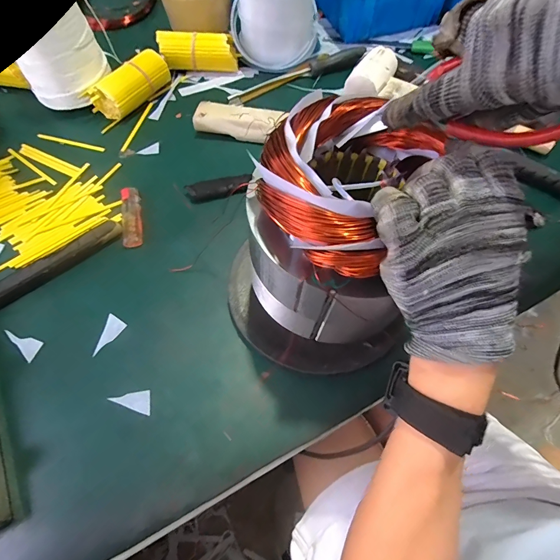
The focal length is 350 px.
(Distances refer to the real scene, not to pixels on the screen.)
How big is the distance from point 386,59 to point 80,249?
1.642 ft

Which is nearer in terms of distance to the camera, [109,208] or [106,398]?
[106,398]

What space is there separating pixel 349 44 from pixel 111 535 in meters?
0.751

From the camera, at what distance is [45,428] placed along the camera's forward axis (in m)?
0.324

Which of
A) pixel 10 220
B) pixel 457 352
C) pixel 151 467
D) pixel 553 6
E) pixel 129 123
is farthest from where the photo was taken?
pixel 129 123

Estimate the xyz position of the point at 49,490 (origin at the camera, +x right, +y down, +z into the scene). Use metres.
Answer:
(-0.203, 0.185, 0.307)

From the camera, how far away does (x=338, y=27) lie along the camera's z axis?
61.8 cm

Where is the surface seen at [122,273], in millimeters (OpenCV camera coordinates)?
(-182, -8, 403)

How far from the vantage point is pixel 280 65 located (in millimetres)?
588

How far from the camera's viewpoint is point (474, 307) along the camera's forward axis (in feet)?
0.651

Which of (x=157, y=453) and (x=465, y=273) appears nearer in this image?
(x=465, y=273)

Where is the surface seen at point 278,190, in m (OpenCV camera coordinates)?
(-0.001, -0.056, 0.216)

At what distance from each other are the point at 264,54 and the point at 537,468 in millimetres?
708

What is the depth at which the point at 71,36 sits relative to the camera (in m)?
0.484

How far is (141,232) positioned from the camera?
425 mm

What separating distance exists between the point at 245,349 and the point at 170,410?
0.300ft

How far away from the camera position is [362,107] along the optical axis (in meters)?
0.254

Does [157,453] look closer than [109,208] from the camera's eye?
Yes

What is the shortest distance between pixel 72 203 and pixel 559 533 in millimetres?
594

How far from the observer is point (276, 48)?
1.851 feet

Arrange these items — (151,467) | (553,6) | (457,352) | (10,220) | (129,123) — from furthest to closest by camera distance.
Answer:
(129,123), (10,220), (151,467), (457,352), (553,6)

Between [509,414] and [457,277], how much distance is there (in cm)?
103.3

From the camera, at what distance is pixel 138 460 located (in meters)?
0.320
